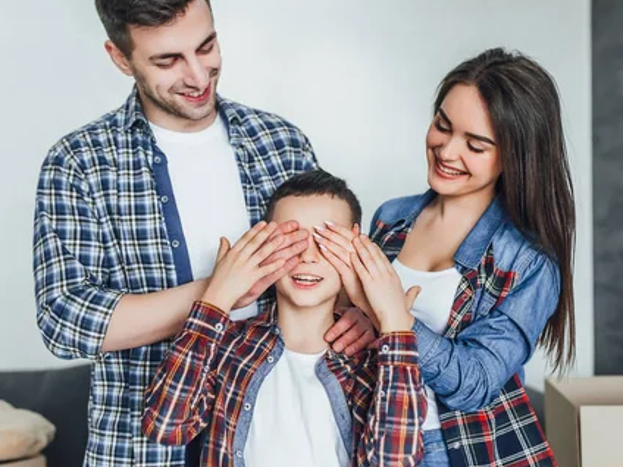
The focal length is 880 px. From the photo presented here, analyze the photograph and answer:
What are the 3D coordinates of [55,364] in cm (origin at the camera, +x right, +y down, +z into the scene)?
(-92, 47, 313)

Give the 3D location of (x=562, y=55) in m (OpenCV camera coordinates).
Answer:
(0.93, -0.66, 3.27)

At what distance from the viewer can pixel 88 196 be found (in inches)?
58.2

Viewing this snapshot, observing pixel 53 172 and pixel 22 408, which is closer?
pixel 53 172

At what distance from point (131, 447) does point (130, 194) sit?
1.41 feet

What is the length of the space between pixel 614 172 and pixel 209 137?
1961mm

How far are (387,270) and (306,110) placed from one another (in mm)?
1870

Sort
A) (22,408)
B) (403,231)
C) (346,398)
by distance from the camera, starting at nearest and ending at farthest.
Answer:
(346,398) → (403,231) → (22,408)

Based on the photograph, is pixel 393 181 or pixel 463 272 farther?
pixel 393 181

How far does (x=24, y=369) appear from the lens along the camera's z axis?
10.2 ft

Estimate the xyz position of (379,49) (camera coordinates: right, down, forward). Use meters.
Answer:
(0.25, -0.67, 3.18)

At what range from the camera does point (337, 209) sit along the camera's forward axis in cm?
149

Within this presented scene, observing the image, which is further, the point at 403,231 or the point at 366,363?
the point at 403,231

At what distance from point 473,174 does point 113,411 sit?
0.74 m

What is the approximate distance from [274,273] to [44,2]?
6.66 feet

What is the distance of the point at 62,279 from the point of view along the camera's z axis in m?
1.41

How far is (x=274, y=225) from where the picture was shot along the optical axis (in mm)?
1355

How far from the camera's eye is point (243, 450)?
4.52 feet

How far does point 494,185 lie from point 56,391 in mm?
1914

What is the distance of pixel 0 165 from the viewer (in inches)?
118

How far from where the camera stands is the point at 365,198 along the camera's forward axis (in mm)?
3196

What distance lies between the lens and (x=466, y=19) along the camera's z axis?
10.5 feet

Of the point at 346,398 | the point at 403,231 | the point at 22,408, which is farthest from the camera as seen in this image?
the point at 22,408
